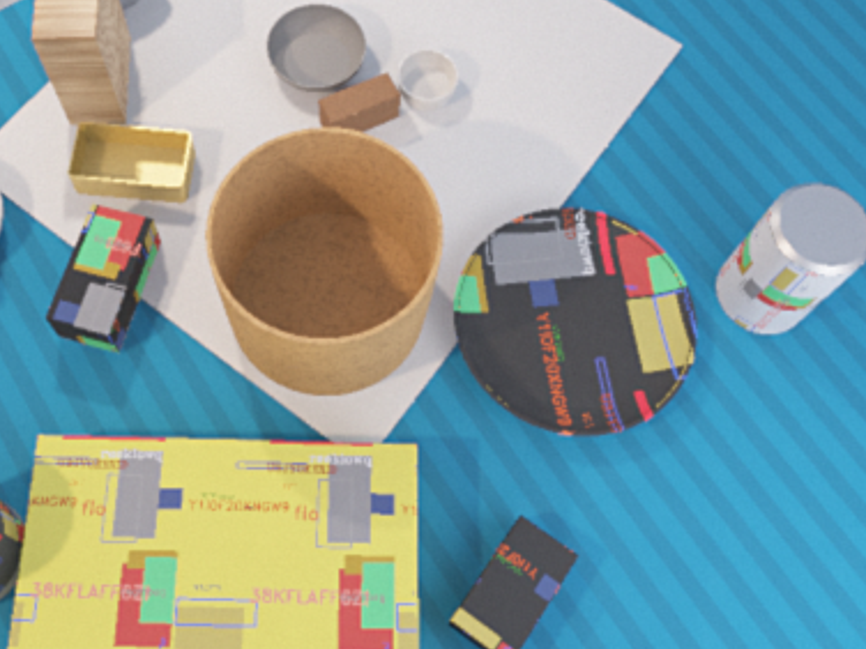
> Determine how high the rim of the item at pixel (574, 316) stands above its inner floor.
1 cm
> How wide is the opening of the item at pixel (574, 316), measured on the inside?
17 cm
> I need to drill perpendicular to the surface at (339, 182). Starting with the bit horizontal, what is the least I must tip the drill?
2°
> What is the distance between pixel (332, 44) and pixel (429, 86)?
9 cm
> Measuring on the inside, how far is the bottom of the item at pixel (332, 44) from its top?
2 cm
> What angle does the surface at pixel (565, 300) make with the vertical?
90°
